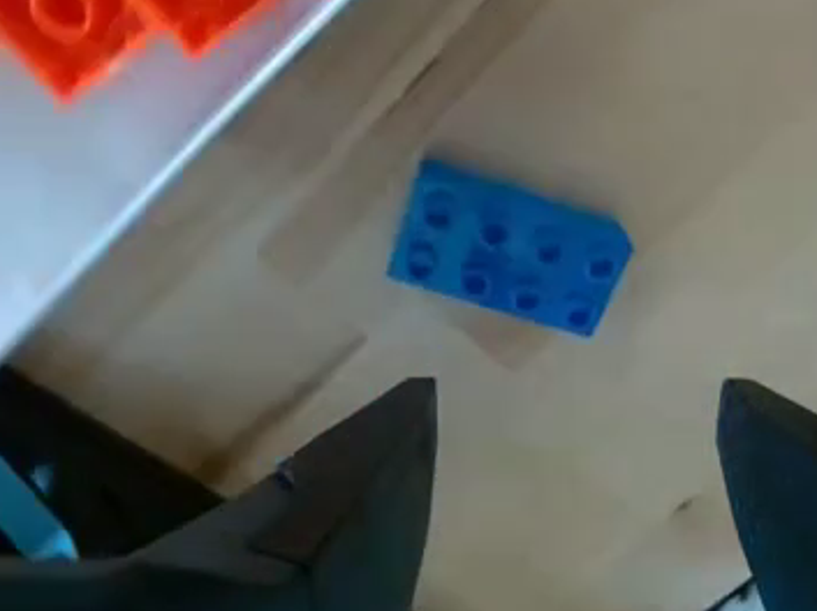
Looking at the blue block, how wide is it? [cm] A rough figure will do. Say it as you would aloud.
three centimetres
How long is the blue block at its longest point? [cm] A rough figure will do. Say it as you would aloud.
six centimetres
Calculate the distance from the blue block near (510,248) to the orange tray near (123,142). [cm] A rough figure will do. Say it as you would aloud.
eleven centimetres
